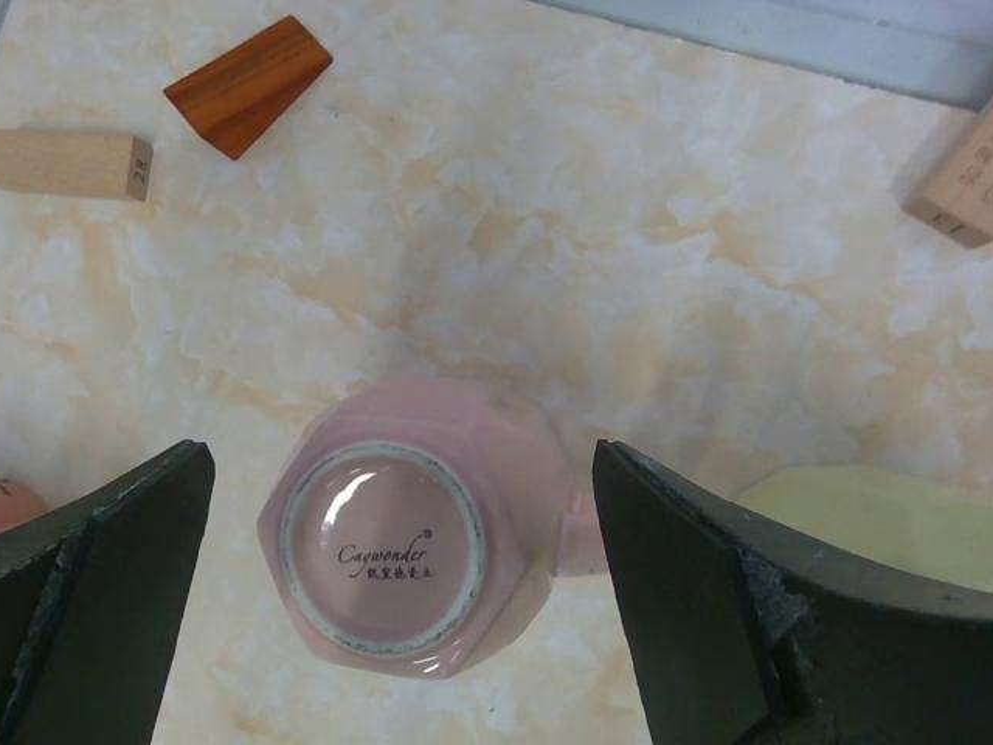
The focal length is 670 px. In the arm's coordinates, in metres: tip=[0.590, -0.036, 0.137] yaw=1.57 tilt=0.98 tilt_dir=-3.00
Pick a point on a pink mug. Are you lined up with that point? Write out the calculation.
Pink mug: at (429, 520)
Where the gripper would land if lowered straight down: (400, 459)
Gap right in the picture ≈ 0.006 m
Gap up in the picture ≈ -0.014 m
Picture right, in the arm's axes = (cos(yaw), sin(yaw)) = (cos(1.57), sin(1.57)) = (0.001, 1.000)
Picture up, in the arm's axes = (-sin(yaw), cos(yaw)) = (-1.000, 0.001)
Move = gap right × picture right + gap up × picture up = 0.006 × (0.001, 1.000) + (-0.014) × (-1.000, 0.001) = (0.014, 0.006) m
New position = tip + move = (0.590, -0.036) + (0.014, 0.006) = (0.604, -0.030) m
Distance to move = √(0.014² + 0.006²) = 0.015 m
Lined up (within 0.02 m)? 0.015 < 0.02, so yes
